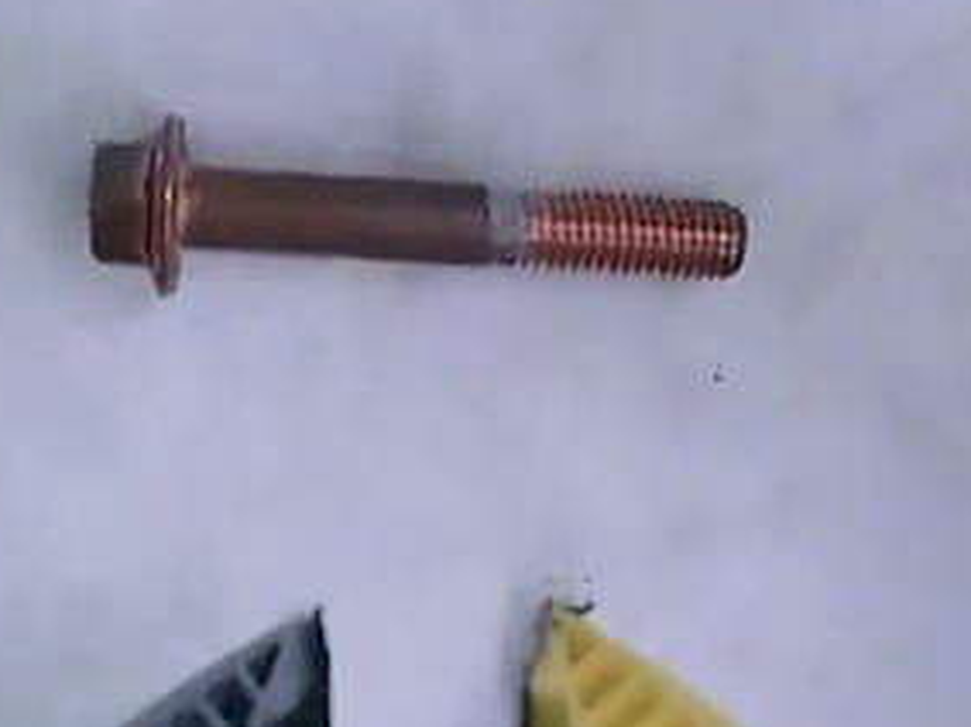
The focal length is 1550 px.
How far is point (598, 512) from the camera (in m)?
0.20
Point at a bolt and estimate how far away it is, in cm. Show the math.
Position in the image: (413, 221)
Opposite edges: (87, 207), (666, 193)
Span in pixels = √((666 − 87)² + (207 − 193)²) = 579 px
Actual span ≈ 6.4 cm
Distance from the camera = focal length × actual span / span in pixels = 1550 × 6.4 / 579 = 17.1 cm
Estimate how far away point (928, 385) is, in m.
0.19
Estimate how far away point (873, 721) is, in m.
0.21
